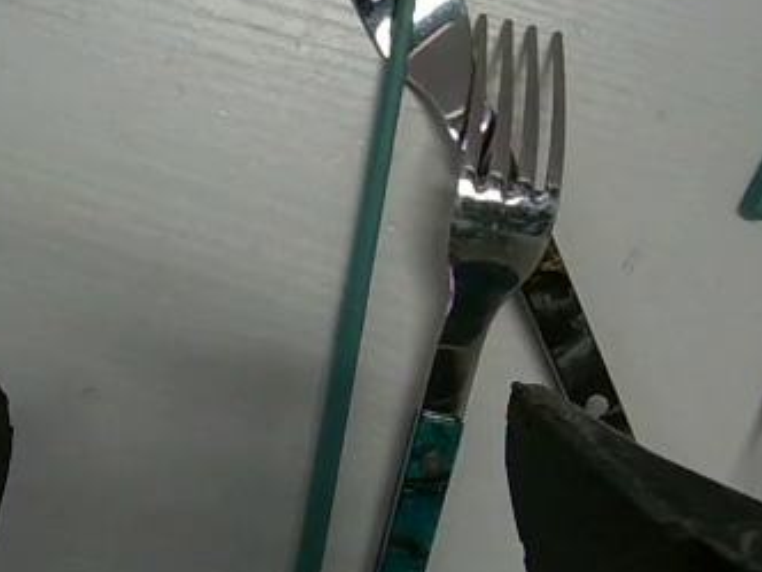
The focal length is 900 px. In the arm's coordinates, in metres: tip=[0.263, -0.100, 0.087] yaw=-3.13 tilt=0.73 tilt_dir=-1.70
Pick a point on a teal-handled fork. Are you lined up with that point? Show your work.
Teal-handled fork: pixel (503, 207)
Spot straight below the gripper: (227, 319)
Error right in the picture ≈ 0.063 m
Error up in the picture ≈ 0.029 m
Picture right, in the arm's axes = (cos(yaw), sin(yaw)) = (cos(-3.13), sin(-3.13)) = (-1.000, -0.012)
Picture up, in the arm's axes = (-sin(yaw), cos(yaw)) = (0.012, -1.000)
Move = error right * picture right + error up * picture up = 0.063 * (-1.000, -0.012) + 0.029 * (0.012, -1.000) = (-0.063, -0.030) m
Target = tip + move = (0.263, -0.100) + (-0.063, -0.030) = (0.200, -0.130) m
Length of the move = sqrt((-0.063)^2 + (-0.030)^2) = 0.070 m
Lined up (within 0.02 m)? 0.070 >= 0.02, so no
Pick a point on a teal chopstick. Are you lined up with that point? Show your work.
Teal chopstick: pixel (391, 93)
Spot straight below the gripper: (227, 319)
Error right in the picture ≈ 0.040 m
Error up in the picture ≈ 0.056 m
Picture right, in the arm's axes = (cos(yaw), sin(yaw)) = (cos(-3.13), sin(-3.13)) = (-1.000, -0.012)
Picture up, in the arm's axes = (-sin(yaw), cos(yaw)) = (0.012, -1.000)
Move = error right * picture right + error up * picture up = 0.040 * (-1.000, -0.012) + 0.056 * (0.012, -1.000) = (-0.039, -0.056) m
Target = tip + move = (0.263, -0.100) + (-0.039, -0.056) = (0.224, -0.156) m
Length of the move = sqrt((-0.039)^2 + (-0.056)^2) = 0.068 m
Lined up (within 0.02 m)? 0.068 >= 0.02, so no
